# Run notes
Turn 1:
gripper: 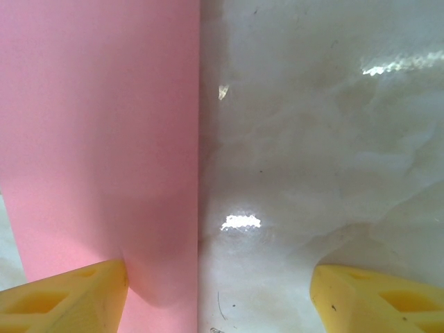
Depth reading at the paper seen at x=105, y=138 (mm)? 84
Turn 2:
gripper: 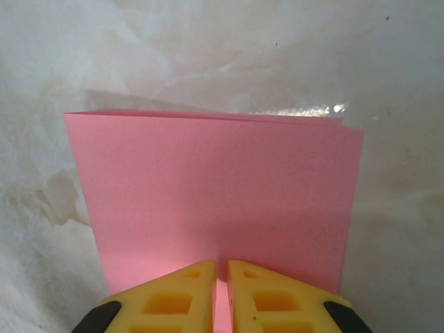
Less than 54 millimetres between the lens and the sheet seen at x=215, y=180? no
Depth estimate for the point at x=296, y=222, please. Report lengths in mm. 75
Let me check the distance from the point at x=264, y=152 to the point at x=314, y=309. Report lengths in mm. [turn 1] 60
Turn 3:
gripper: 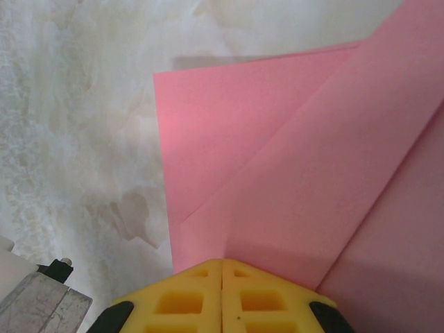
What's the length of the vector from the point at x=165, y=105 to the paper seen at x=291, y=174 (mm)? 57
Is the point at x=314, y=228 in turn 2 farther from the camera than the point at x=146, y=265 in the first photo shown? no
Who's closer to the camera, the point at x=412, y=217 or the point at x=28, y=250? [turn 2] point at x=412, y=217
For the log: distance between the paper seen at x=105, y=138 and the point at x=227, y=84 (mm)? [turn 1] 41
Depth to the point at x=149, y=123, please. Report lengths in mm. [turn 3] 116
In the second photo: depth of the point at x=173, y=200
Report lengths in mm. 91
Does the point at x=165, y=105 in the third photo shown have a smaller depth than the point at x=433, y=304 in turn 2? no
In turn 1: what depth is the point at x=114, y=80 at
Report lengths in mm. 77
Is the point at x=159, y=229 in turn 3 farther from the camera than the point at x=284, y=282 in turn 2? yes
